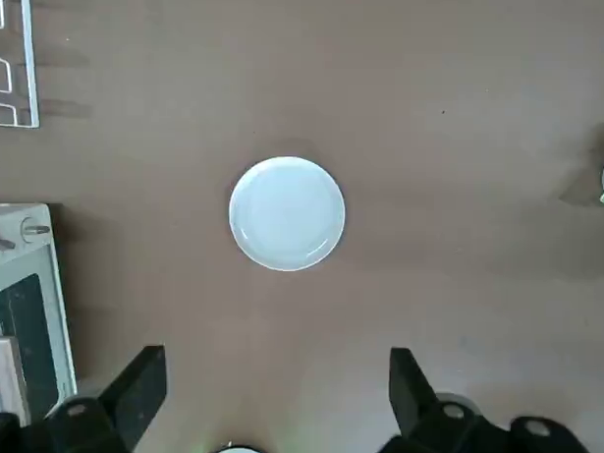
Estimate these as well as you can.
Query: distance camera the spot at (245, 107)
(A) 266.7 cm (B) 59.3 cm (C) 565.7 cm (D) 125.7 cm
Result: (B) 59.3 cm
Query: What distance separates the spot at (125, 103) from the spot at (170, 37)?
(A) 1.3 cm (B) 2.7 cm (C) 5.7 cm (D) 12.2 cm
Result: (D) 12.2 cm
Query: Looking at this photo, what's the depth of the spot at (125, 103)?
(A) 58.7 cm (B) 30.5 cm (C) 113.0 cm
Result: (A) 58.7 cm
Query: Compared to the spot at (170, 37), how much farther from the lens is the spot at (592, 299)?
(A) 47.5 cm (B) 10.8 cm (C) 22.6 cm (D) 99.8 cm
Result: (B) 10.8 cm
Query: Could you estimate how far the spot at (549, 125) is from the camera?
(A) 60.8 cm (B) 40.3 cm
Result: (A) 60.8 cm
